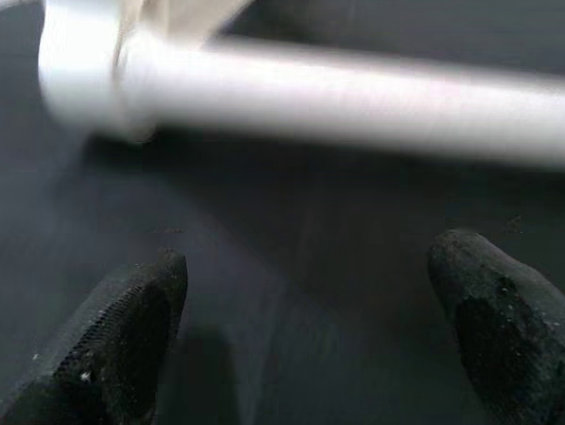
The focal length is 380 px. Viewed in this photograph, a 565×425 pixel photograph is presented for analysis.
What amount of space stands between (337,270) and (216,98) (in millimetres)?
84

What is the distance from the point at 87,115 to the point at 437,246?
0.154m

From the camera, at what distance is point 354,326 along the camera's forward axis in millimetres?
117

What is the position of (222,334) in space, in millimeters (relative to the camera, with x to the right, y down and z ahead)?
(-18, 37, 115)

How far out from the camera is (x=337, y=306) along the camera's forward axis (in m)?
0.122

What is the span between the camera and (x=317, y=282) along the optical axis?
0.423 ft

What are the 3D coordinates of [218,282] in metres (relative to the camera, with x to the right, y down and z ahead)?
(-0.021, 0.023, 0.128)

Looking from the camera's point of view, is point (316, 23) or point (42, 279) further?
point (316, 23)

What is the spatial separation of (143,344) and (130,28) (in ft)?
0.424

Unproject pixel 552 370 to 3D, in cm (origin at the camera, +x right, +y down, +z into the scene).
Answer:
(4.3, 2.5, 6.1)

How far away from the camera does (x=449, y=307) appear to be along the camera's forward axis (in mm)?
93

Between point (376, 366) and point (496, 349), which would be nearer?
point (496, 349)

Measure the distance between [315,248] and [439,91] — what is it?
0.076m

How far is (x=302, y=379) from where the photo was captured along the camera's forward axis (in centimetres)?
10.7

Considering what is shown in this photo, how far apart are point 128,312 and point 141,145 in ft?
0.409

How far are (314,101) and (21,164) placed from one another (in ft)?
0.441

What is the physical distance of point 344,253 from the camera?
137mm

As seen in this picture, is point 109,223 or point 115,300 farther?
point 109,223

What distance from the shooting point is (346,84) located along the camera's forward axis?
0.148 metres

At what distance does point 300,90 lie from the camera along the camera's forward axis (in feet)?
0.492

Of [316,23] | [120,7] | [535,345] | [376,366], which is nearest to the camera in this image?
[535,345]

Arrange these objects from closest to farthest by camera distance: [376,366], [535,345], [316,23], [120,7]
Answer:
1. [535,345]
2. [376,366]
3. [120,7]
4. [316,23]

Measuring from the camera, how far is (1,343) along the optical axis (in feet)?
0.363
